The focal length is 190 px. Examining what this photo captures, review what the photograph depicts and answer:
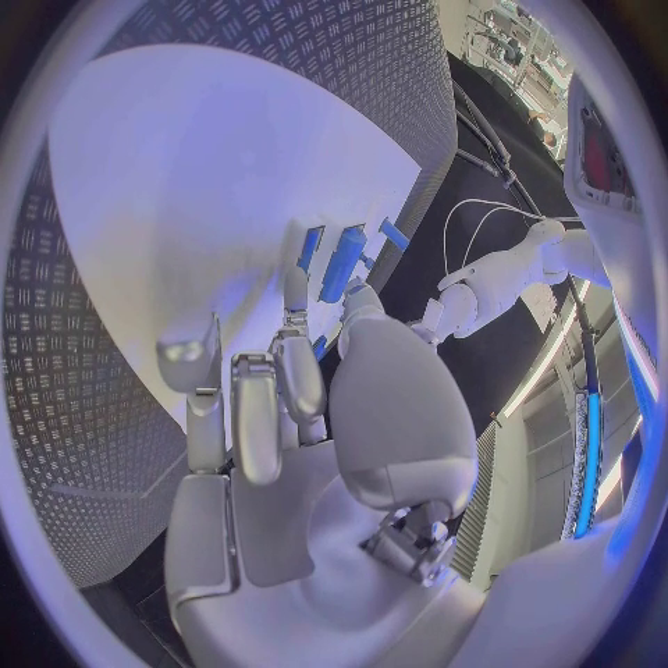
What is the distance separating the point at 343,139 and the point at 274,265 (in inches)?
3.30

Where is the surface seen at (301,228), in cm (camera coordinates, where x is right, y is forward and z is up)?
(-1.7, 11.3, 5.4)

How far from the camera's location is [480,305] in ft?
0.989

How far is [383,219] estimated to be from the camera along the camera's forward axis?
9.88 inches

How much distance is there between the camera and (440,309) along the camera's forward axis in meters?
0.324

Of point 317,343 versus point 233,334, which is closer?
point 233,334

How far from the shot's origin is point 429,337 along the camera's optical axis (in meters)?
0.357

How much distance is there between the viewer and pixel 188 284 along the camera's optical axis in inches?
2.99

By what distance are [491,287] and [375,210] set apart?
0.285m

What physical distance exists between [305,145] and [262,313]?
104 millimetres

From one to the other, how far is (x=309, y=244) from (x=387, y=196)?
0.527 feet

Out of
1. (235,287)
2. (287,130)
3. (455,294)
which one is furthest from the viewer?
(455,294)

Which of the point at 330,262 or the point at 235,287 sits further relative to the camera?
the point at 330,262

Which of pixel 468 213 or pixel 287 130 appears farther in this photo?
pixel 468 213

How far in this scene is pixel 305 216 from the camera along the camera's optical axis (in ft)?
0.393

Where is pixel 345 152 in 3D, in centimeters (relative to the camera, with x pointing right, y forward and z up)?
(1.3, 10.8, 10.3)

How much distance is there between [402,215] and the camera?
34.1 cm

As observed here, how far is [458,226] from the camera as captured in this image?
60.7cm

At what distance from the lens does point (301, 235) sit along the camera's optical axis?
0.115 m

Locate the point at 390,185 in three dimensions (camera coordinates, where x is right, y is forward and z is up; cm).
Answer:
(7.9, 20.0, 14.9)

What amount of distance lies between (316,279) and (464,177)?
748mm

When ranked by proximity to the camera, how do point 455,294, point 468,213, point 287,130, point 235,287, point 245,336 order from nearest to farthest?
point 287,130 < point 235,287 < point 245,336 < point 455,294 < point 468,213

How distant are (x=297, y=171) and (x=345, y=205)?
0.072 metres
